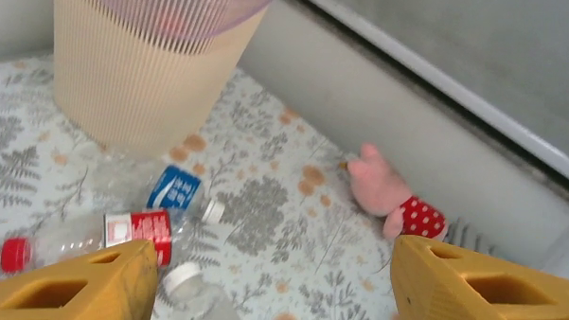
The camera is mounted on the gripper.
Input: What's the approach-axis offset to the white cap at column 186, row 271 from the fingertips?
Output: 210 mm.
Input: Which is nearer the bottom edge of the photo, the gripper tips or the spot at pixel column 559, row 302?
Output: The spot at pixel column 559, row 302 is nearer the bottom of the photo than the gripper tips.
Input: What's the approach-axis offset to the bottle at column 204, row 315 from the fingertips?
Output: 206 mm.
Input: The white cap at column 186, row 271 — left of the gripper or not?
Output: yes
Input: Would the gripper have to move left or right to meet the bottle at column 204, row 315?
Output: The bottle at column 204, row 315? left.
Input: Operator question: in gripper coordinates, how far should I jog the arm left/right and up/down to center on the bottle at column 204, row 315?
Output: Shift 73 mm left and 302 mm down.
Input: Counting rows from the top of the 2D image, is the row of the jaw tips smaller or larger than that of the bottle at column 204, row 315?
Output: The row number is smaller for the jaw tips.
